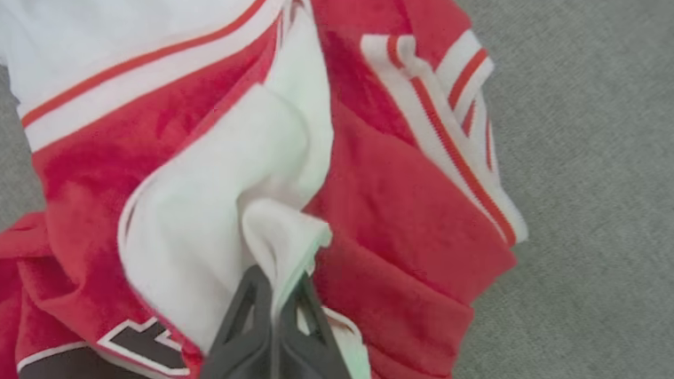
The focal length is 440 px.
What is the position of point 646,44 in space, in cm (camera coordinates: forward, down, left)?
(20.0, -5.8, -12.4)

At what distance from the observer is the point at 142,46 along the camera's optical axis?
0.503ft

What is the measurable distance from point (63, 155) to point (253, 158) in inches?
3.36

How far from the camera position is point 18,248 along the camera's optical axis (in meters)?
0.136

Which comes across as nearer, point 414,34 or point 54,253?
point 54,253

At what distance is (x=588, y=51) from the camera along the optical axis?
19.6 centimetres

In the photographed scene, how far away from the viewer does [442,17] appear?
0.549 feet

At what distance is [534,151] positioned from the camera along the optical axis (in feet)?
0.605

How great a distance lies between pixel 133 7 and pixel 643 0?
20.7 centimetres

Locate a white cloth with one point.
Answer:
[279,280]

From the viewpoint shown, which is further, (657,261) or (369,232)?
(657,261)

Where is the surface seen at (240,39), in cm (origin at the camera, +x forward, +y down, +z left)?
(17.0, -5.7, 3.7)

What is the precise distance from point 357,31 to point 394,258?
0.268ft

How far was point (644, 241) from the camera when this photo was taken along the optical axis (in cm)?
18.3

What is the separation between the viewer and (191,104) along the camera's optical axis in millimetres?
152

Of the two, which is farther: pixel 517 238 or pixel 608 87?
pixel 608 87

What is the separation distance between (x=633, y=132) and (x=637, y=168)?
1.4cm

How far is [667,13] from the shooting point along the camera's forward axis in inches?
8.08
